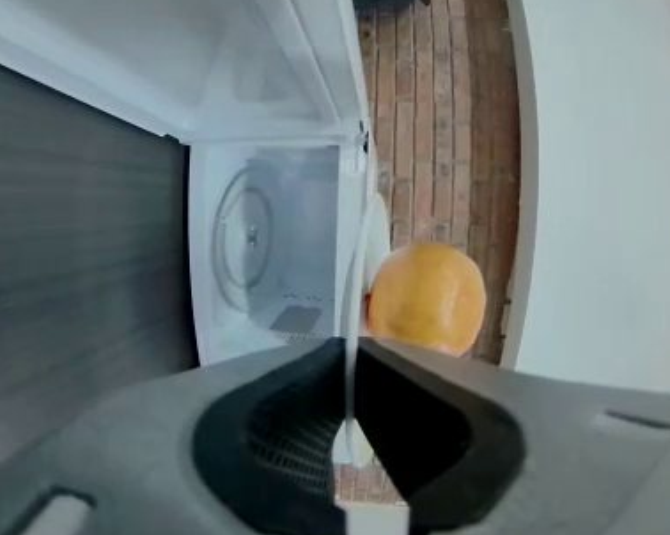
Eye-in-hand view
Point x=552, y=215 lies at roughly 0.556 meters from the camera.
Of point x=521, y=245 and point x=327, y=73, the one farther from the camera is point x=521, y=245.
In this image, point x=334, y=135 is behind point x=440, y=328 by roughly 0.134 meters.
Looking through the camera, the orange food near x=428, y=296 is about 0.127 meters away.
Comparing point x=327, y=22 with point x=484, y=45, the nearer to the camera is point x=327, y=22.
